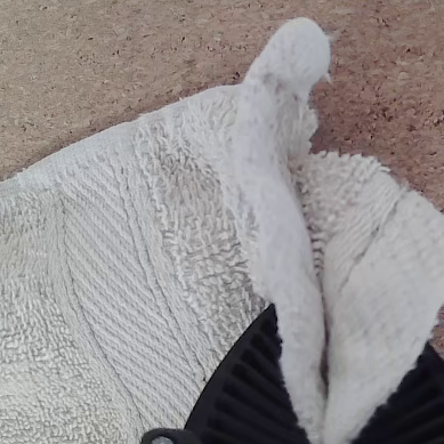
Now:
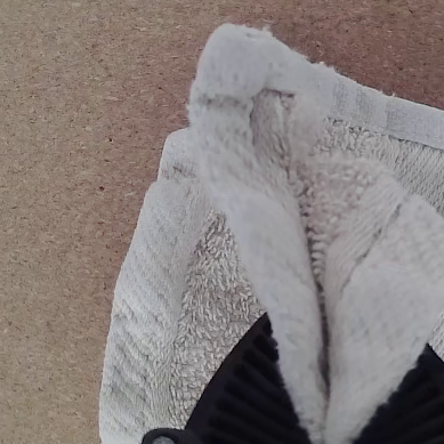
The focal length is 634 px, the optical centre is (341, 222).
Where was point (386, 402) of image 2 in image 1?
moved
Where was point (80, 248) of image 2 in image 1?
out of view
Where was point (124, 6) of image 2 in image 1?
out of view
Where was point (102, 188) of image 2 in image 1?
out of view
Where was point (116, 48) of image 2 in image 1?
out of view
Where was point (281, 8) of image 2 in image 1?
out of view
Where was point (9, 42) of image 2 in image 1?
out of view
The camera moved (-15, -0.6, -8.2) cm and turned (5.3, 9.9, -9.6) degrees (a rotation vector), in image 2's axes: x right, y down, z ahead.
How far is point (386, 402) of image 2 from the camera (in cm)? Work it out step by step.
Match in image 1: it moved, so can't triangulate
Depth by eye: about 11.1 cm
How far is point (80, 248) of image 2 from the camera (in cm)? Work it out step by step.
Match in image 1: out of view, so can't triangulate
Depth by eye: about 18.1 cm
